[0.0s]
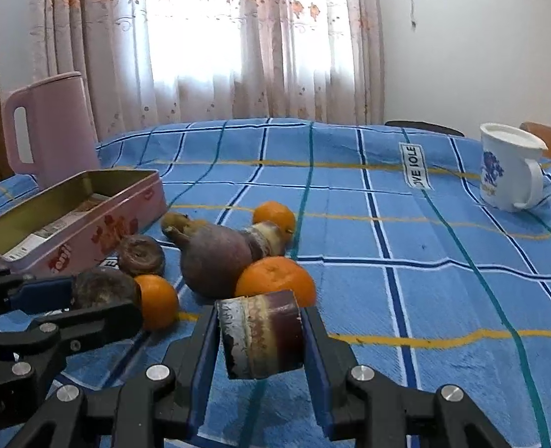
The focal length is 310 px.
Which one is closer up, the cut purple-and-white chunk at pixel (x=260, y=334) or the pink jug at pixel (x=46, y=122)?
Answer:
the cut purple-and-white chunk
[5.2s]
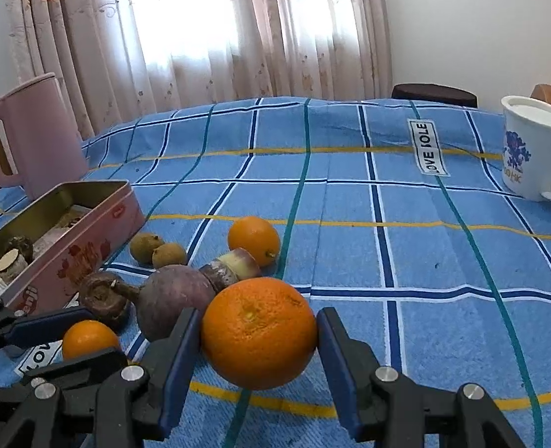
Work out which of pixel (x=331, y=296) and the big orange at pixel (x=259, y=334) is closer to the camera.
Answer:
the big orange at pixel (x=259, y=334)
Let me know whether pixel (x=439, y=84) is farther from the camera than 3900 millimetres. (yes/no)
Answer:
no
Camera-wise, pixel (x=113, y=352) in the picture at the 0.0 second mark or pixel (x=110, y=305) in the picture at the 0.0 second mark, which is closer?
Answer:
pixel (x=110, y=305) in the picture at the 0.0 second mark
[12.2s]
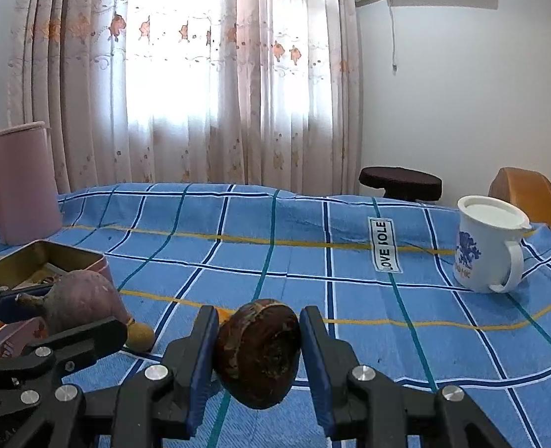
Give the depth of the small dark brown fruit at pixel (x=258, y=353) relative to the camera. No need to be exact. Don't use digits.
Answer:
ninety-eight millimetres
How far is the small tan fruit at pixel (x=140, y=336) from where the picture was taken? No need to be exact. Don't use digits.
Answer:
two hundred sixteen millimetres
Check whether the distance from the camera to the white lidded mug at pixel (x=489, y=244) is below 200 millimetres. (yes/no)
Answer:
no
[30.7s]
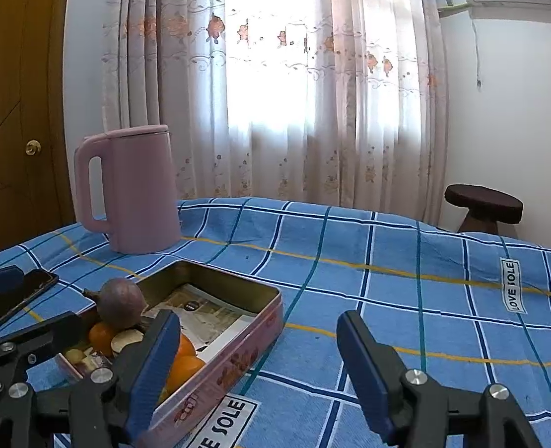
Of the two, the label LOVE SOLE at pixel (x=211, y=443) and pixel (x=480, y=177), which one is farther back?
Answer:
pixel (x=480, y=177)
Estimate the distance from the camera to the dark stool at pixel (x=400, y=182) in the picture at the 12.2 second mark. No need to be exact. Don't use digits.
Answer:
one thousand eight hundred sixty-three millimetres
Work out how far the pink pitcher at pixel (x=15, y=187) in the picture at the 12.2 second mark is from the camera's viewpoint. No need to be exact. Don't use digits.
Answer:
three hundred eighty-five millimetres
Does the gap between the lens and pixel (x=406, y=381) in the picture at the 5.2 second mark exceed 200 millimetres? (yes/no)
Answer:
no
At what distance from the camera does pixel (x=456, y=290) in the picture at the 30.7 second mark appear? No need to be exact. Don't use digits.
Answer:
three hundred sixty-two millimetres
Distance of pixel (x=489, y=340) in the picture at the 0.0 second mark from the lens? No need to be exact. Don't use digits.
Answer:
one hundred thirty-nine millimetres
